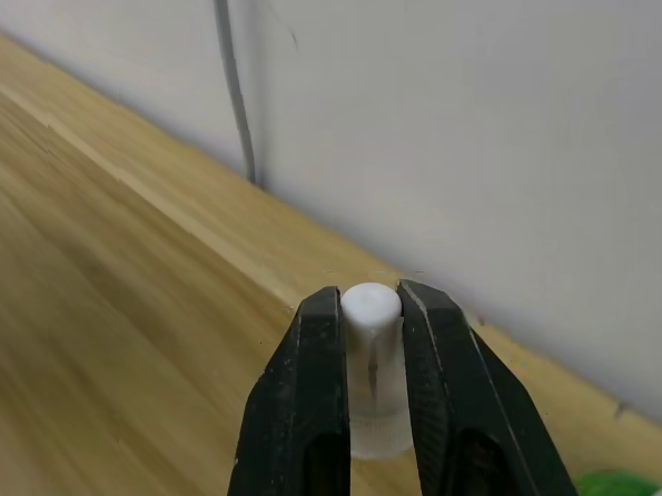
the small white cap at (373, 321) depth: 0.09 m.
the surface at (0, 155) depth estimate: 0.33 m.
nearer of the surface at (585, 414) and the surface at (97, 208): The surface at (585, 414).
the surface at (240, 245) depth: 0.27 m.
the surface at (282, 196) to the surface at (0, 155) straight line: 0.22 m.
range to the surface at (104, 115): 0.37 m.
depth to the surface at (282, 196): 0.31 m.
